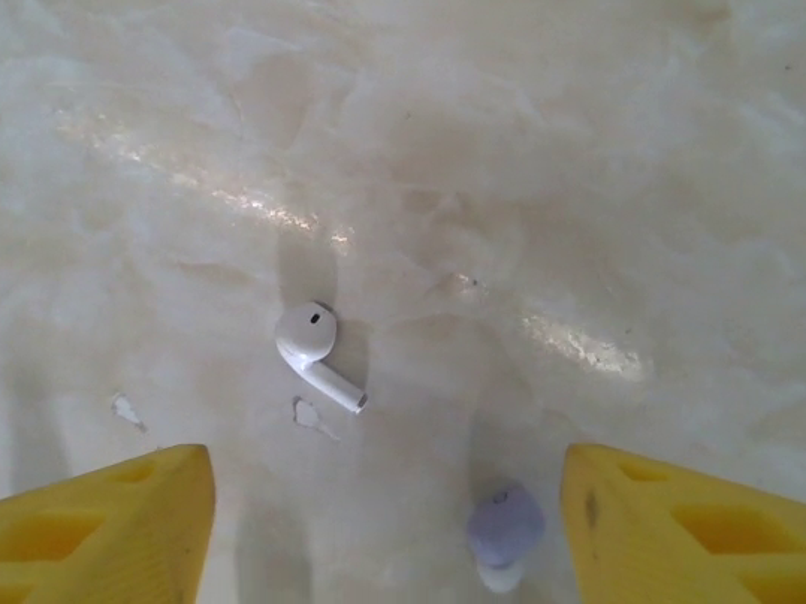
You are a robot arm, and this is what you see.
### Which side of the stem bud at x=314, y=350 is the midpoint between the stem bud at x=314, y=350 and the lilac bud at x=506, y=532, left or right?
Right

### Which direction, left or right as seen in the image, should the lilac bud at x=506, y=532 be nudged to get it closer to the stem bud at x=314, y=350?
Left

